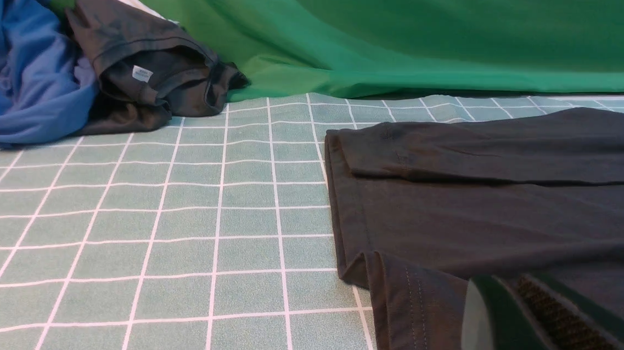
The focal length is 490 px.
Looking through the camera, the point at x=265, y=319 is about 31cm away.
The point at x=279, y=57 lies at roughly 62cm from the camera.
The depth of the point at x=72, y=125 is 49cm.
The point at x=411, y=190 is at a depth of 43cm.
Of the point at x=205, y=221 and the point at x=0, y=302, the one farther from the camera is the point at x=205, y=221.
